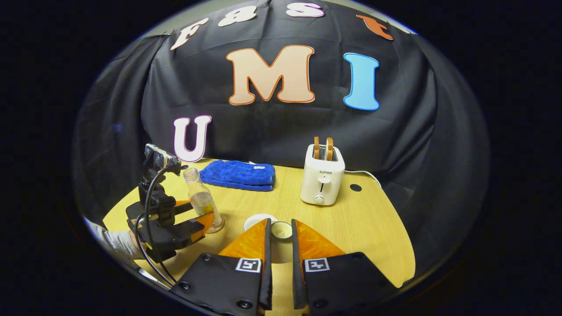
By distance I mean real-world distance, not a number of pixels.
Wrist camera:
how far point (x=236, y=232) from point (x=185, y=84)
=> 82.2 cm
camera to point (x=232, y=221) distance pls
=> 35.4 cm
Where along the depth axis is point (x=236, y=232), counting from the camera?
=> 31.7 cm
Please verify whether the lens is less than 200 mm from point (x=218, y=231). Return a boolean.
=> False
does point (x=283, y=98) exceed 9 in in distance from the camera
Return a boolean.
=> True
